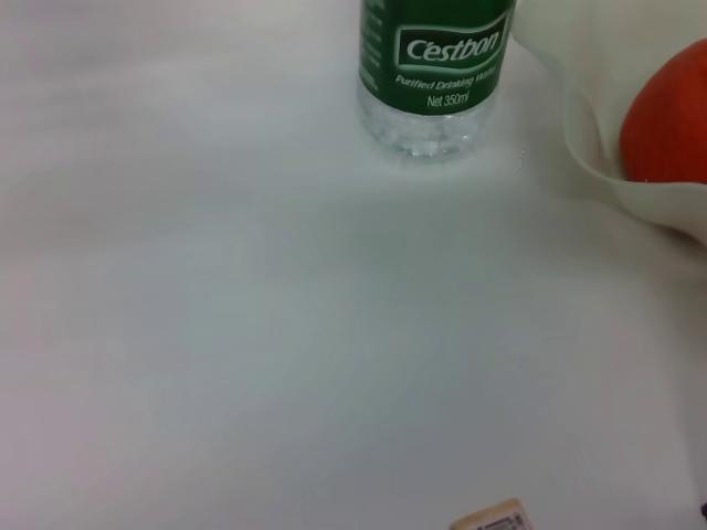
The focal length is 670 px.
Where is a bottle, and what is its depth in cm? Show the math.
Location: (433, 54)
Opposite edges: (359, 78), (498, 78)
Apparent size = 498 - 359 = 139 px
Actual size ~ 5.6 cm
Depth = focal length * actual size / apparent size = 670 * 5.6 / 139 = 27.0 cm
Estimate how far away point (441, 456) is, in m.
0.217
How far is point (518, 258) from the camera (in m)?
0.265
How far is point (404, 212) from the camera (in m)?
0.278
